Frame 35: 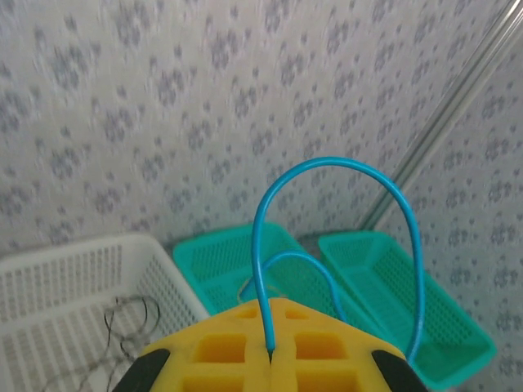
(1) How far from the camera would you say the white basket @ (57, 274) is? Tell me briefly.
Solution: About 46.2 cm from the camera.
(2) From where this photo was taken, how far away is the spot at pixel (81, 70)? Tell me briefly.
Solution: Roughly 36.6 cm.
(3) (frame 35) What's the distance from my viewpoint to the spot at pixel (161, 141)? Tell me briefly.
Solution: Its depth is about 46.9 cm.
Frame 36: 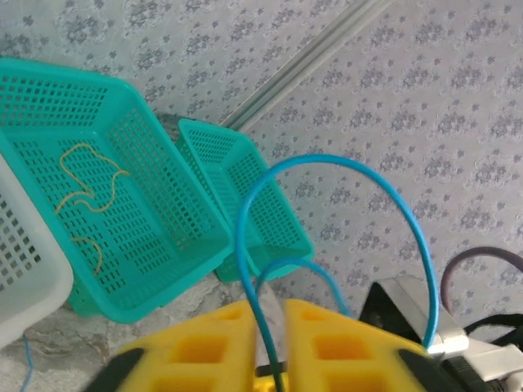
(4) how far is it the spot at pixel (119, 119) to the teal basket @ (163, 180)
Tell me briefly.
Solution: About 13.4 cm.
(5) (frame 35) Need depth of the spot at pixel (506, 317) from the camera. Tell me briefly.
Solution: It's about 63.5 cm away.
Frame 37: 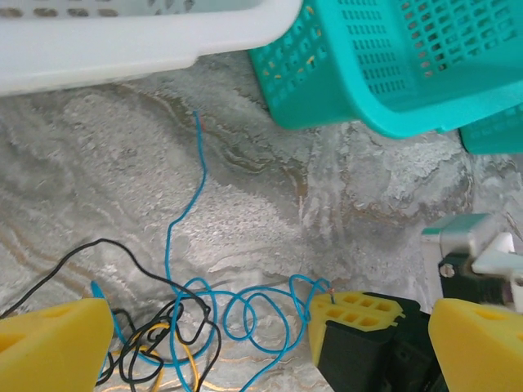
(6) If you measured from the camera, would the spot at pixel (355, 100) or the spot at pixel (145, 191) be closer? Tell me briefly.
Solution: The spot at pixel (355, 100) sits closer.
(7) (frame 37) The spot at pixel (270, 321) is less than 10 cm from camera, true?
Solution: no
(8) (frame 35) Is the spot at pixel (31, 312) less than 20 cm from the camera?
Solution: no
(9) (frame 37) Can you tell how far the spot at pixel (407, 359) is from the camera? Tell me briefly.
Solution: Estimated at 15.8 cm.
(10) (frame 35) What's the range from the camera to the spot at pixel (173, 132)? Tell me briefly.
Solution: That's 47.0 cm.
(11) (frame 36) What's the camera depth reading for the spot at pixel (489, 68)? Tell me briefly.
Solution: About 58.0 cm from the camera.
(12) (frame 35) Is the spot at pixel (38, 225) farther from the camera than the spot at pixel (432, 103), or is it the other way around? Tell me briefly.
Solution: The spot at pixel (432, 103) is further.
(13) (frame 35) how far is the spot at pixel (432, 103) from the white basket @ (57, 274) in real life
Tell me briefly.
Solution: Best guess: 78.0 cm.
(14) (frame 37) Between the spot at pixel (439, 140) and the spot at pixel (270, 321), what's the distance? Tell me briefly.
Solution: Looks like 27.8 cm.
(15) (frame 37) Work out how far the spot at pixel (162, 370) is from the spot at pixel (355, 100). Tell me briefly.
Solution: Somewhere around 17.3 cm.
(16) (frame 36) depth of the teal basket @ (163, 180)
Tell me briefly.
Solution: The depth is 55.4 cm.
